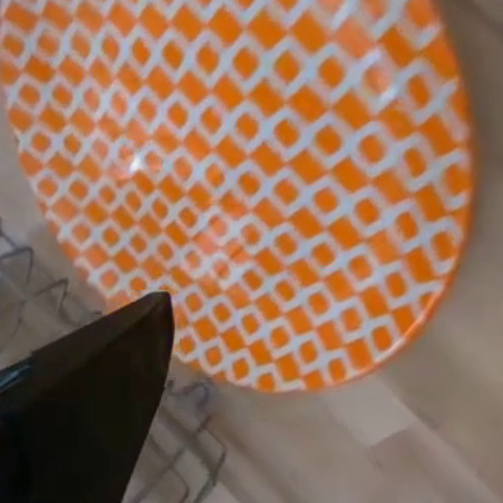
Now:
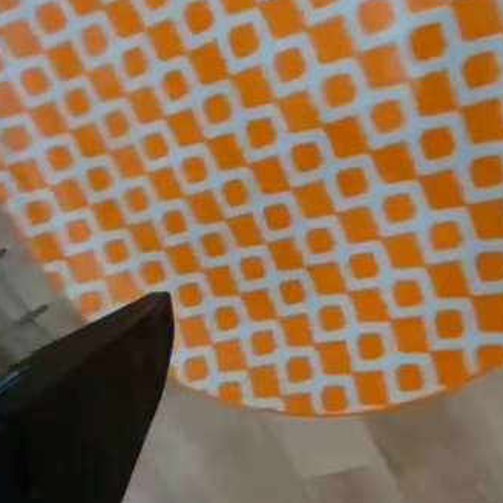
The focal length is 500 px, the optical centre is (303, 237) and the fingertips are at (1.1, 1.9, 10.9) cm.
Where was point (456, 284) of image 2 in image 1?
[390, 249]
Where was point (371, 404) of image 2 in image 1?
[362, 367]
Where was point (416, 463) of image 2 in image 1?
[446, 416]
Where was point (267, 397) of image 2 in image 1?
[293, 380]
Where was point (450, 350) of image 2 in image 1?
[402, 306]
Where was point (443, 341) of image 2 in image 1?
[396, 300]
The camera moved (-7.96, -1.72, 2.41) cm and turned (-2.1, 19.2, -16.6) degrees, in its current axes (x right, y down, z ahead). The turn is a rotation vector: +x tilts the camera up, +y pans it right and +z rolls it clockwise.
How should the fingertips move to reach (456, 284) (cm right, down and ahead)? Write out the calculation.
Match in image 1: (390, 249)
Lens distortion: small
With the camera's turn undone = (390, 249) rotated by (2.1, -19.2, 16.6) degrees = (219, 231)
Shift in x = 219 - 456 = -237 px
Pixels from centre = 219 - 303 = -84 px
Depth = (focal length * move right - pixels from centre * move ahead) / shift = (500 * (-7.96) - (-84) * 2.41) / (-237) = (-3980 - (-202.44)) / (-237) = -3777.56 / (-237) = 15.9 cm
Right of the camera = (x - centre x) * depth / focal length = (456 - 303) * 15.9 / 500 = 4.9 cm
Down from the camera = (y - centre y) * depth / focal length = (284 - 237) * 15.9 / 500 = 1.5 cm
Offset = (right, down, depth) - fingertips = (4.9, 1.5, 15.9) - (1.1, 1.9, 10.9) = (3.8, -0.4, 5.0) cm
If I closed now, would that point be between the fingertips? no
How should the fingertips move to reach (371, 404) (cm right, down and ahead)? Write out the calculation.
Match in image 1: (362, 367)
Lens distortion: small
With the camera's turn undone = (362, 367) rotated by (2.1, -19.2, 16.6) degrees = (157, 338)
Shift in x = 157 - 371 = -214 px
Pixels from centre = 157 - 303 = -146 px
Depth = (focal length * move right - pixels from centre * move ahead) / shift = (500 * (-7.96) - (-146) * 2.41) / (-214) = (-3980 - (-351.86)) / (-214) = -3628.14 / (-214) = 17.0 cm
Right of the camera = (x - centre x) * depth / focal length = (371 - 303) * 17.0 / 500 = 2.3 cm
Down from the camera = (y - centre y) * depth / focal length = (404 - 237) * 17.0 / 500 = 5.7 cm
Offset = (right, down, depth) - fingertips = (2.3, 5.7, 17.0) - (1.1, 1.9, 10.9) = (1.2, 3.8, 6.1) cm
If I closed now, would that point be between the fingertips? no
